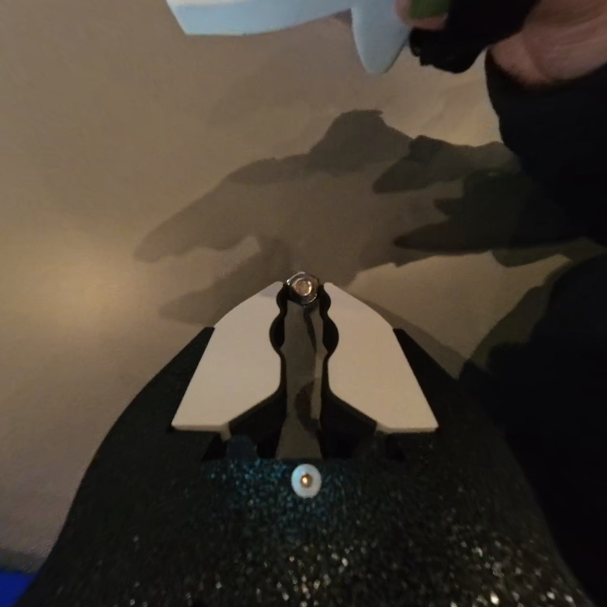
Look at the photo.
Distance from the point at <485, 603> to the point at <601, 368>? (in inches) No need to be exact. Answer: About 6 in
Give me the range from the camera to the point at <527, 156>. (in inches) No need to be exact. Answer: About 6 in
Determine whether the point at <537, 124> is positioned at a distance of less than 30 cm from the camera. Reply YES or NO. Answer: YES
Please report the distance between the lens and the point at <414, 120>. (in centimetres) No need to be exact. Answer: About 19 cm
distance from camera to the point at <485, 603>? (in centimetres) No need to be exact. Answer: About 4 cm
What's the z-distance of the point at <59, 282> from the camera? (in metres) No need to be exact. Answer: About 0.16 m
